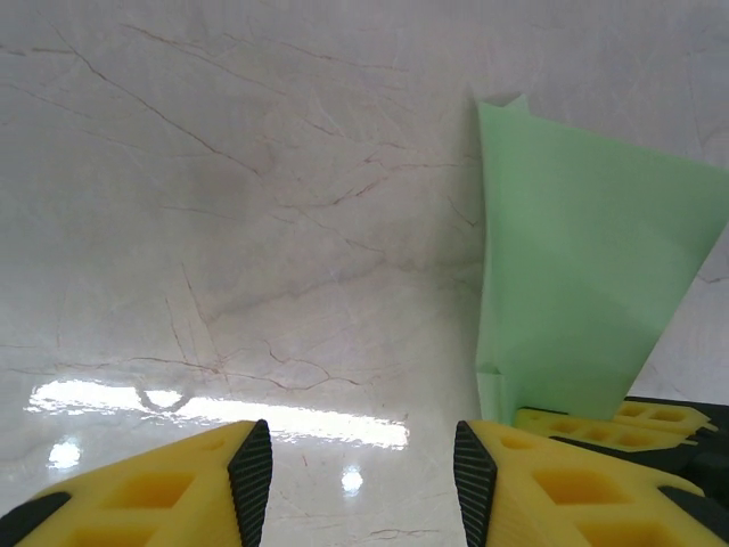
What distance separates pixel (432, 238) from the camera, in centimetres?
17 centimetres.
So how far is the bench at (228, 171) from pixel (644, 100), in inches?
7 inches.
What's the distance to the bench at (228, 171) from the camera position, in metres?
0.14 metres.
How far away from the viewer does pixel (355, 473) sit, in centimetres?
17 centimetres.
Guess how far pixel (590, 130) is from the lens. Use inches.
7 inches.
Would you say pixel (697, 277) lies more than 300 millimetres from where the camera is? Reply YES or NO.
NO.
